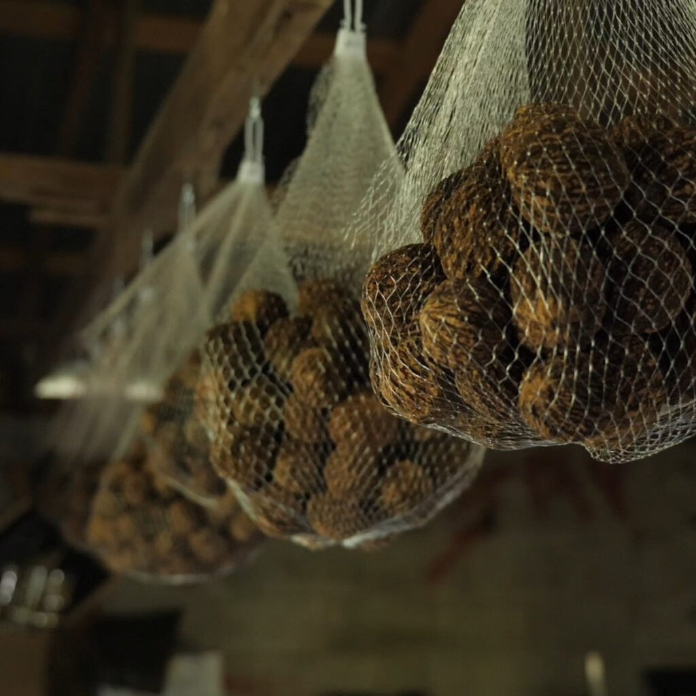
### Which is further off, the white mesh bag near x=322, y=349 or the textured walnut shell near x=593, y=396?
white mesh bag

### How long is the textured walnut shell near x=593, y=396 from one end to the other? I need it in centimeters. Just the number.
5.5

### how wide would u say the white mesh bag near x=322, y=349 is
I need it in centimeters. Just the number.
15.5

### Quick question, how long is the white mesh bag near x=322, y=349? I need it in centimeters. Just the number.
28.7

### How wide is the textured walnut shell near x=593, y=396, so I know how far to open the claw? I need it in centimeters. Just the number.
3.5

